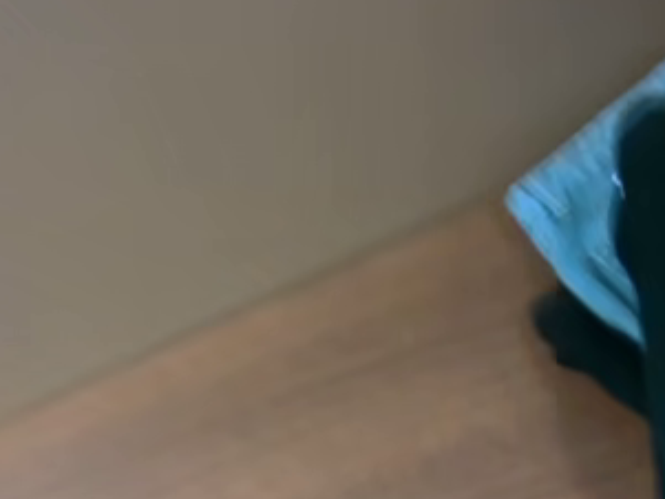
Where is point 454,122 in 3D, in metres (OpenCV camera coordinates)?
(0.083, -0.088, 0.516)

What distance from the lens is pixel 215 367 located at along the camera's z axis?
1.802 feet

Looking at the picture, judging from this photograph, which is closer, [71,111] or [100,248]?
[71,111]

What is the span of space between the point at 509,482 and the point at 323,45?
28.1cm

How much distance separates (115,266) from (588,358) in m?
0.320

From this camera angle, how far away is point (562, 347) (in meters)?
0.450

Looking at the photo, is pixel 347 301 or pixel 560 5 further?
pixel 347 301

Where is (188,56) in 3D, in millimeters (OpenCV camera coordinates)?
(-86, -114, 428)

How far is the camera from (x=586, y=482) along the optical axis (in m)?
0.395

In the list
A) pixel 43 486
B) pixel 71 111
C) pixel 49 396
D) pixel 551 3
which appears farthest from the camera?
pixel 49 396

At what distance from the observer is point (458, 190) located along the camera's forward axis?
556 mm

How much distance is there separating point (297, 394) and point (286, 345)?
4.9cm

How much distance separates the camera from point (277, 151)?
1.600ft

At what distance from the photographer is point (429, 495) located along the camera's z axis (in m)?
0.417

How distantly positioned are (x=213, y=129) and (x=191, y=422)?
21.4cm

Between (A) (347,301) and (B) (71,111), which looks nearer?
(B) (71,111)

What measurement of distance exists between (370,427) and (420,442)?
0.037 metres

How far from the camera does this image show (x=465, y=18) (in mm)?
469

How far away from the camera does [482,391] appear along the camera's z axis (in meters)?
0.459

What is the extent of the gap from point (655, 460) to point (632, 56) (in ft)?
0.963

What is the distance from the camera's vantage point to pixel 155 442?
51.4 cm

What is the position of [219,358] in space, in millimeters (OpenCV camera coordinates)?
(-89, 86, 555)

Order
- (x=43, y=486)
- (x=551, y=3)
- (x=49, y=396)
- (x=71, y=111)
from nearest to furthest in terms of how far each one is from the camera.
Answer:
1. (x=71, y=111)
2. (x=551, y=3)
3. (x=43, y=486)
4. (x=49, y=396)
